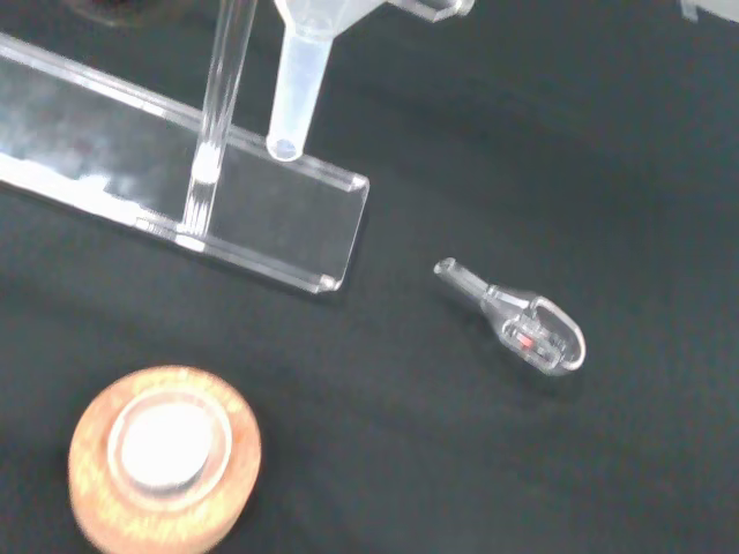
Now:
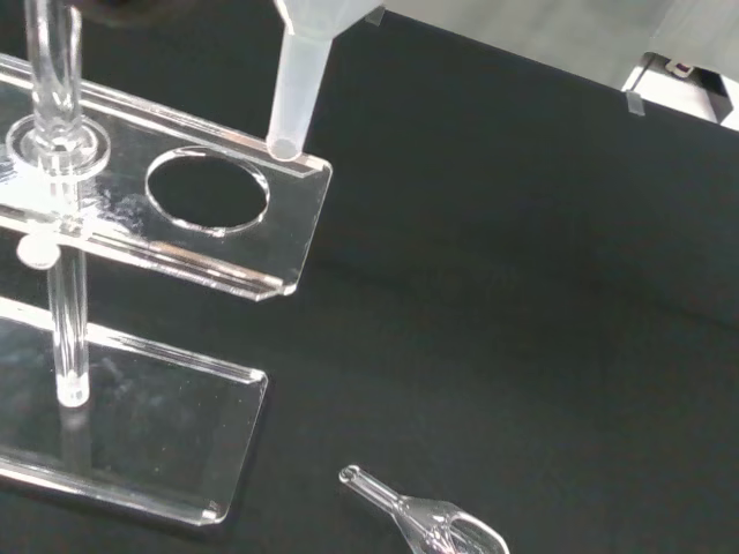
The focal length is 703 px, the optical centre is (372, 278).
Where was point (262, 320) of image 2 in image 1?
[359, 141]
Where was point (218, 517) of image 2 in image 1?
[335, 284]
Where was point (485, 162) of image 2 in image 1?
[553, 38]
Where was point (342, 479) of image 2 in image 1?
[437, 271]
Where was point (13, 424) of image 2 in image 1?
[154, 190]
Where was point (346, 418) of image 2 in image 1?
[436, 228]
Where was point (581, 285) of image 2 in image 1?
[641, 152]
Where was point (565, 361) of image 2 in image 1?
[627, 210]
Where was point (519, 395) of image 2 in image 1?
[586, 231]
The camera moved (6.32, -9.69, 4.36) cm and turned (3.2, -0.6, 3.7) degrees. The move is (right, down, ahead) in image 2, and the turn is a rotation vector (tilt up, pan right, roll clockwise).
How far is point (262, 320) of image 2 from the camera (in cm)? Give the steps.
In image 1: (359, 141)
Lens distortion: small
Corrected for the turn = (359, 141) rotated by (-3.2, 0.6, -3.7) degrees = (359, 182)
Shift in y = 182 − 320 = -138 px
Pixels from centre = 182 − 278 = -96 px
Depth = (focal length × move down − pixels from centre × move ahead) ÷ shift = (703 × (-9.69) − (-96) × 4.36) ÷ (-138) = (-6812.07 − (-418.56)) ÷ (-138) = -6393.51 ÷ (-138) = 46.3 cm
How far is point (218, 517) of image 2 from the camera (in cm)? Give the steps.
In image 1: (335, 284)
Lens distortion: small
Corrected for the turn = (335, 284) rotated by (-3.2, 0.6, -3.7) degrees = (344, 325)
Shift in y = 325 − 517 = -192 px
Pixels from centre = 325 − 278 = 47 px
Depth = (focal length × move down − pixels from centre × move ahead) ÷ shift = (703 × (-9.69) − 47 × 4.36) ÷ (-192) = (-6812.07 − 204.92) ÷ (-192) = -7016.99 ÷ (-192) = 36.5 cm
